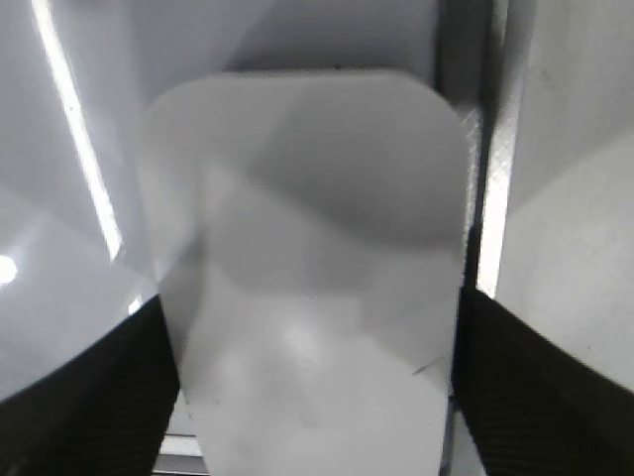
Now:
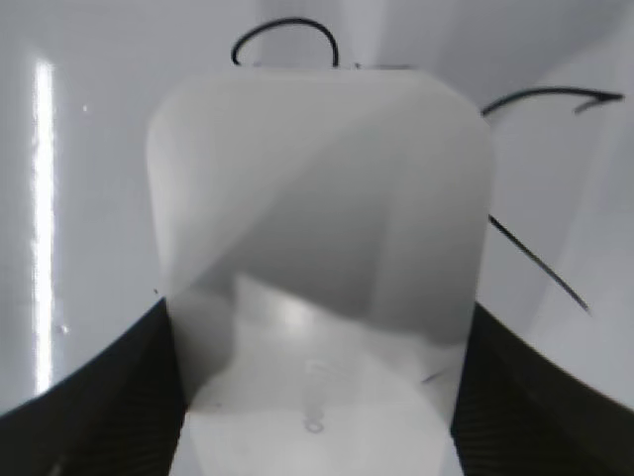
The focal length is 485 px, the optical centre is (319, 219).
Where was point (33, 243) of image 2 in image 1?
out of view
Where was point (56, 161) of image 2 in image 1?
out of view
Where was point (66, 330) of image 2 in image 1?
out of view
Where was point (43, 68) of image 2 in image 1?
out of view
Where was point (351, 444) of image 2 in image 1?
out of view
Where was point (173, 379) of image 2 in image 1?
on the gripper
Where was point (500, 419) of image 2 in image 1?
on the gripper
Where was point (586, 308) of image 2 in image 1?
out of view
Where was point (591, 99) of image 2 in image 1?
out of view
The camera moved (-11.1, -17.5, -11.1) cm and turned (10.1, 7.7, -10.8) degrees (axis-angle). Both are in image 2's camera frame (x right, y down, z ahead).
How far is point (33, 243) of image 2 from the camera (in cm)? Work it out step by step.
Same point in image 1: out of view, so can't triangulate
Depth ~ 18.5 cm
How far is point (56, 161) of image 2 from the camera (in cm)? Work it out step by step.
Same point in image 1: out of view, so can't triangulate
Depth ~ 17.3 cm
